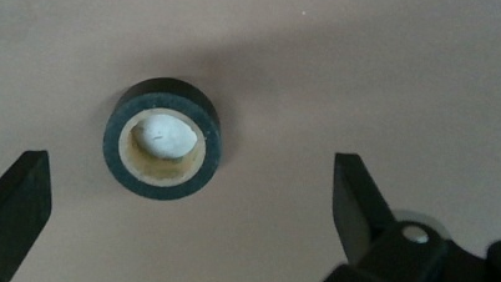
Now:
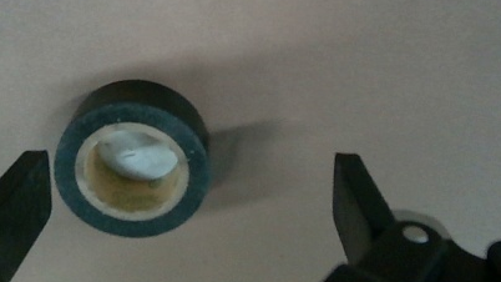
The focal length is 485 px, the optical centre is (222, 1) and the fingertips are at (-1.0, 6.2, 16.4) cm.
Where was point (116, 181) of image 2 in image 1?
[148, 156]
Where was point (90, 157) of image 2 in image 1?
[130, 135]
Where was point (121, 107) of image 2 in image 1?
[156, 96]
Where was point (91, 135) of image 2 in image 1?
[132, 117]
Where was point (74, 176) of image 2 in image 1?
[118, 149]
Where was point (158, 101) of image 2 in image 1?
[184, 93]
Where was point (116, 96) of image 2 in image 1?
[152, 88]
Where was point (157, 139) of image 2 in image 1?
[182, 121]
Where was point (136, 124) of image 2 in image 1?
[167, 109]
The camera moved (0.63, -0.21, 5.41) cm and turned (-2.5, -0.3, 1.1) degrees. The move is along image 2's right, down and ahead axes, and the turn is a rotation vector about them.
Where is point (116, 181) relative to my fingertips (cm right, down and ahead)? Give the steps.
In image 1: (148, 156)
Lens distortion: small
With the camera's turn undone = (148, 156) rotated by (2.5, 0.3, -1.1) degrees = (154, 134)
Shift in y = 134 − 181 = -47 px
Pixels from centre = 134 − 1 = 133 px
Depth = (focal length × move down − pixels from centre × move ahead) ÷ shift = (485 × (-0.21) − 133 × 5.41) ÷ (-47) = (-101.85 − 719.53) ÷ (-47) = -821.38 ÷ (-47) = 17.5 cm
Right of the camera = (x − centre x) × depth ÷ focal length = (116 − 222) × 17.5 ÷ 485 = -3.8 cm
Down from the camera = (y − centre y) × depth ÷ focal length = (181 − 1) × 17.5 ÷ 485 = 6.5 cm
Offset = (right, down, depth) − fingertips = (-3.8, 6.5, 17.5) − (-1.0, 6.2, 16.4) = (-2.8, 0.3, 1.1) cm
Between the fingers? maybe
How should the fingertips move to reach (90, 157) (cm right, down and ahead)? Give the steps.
In image 1: (130, 135)
Lens distortion: small
With the camera's turn undone = (130, 135) rotated by (2.5, 0.3, -1.1) degrees = (136, 114)
Shift in x = 136 − 90 = 46 px
Pixels from centre = 136 − 222 = -86 px
Depth = (focal length × move right − pixels from centre × move ahead) ÷ shift = (485 × 0.63 − (-86) × 5.41) ÷ 46 = (305.55 − (-465.26)) ÷ 46 = 770.81 ÷ 46 = 16.8 cm
Right of the camera = (x − centre x) × depth ÷ focal length = (90 − 222) × 16.8 ÷ 485 = -4.6 cm
Down from the camera = (y − centre y) × depth ÷ focal length = (157 − 1) × 16.8 ÷ 485 = 5.4 cm
Offset = (right, down, depth) − fingertips = (-4.6, 5.4, 16.8) − (-1.0, 6.2, 16.4) = (-3.6, -0.8, 0.4) cm
Between the fingers? maybe
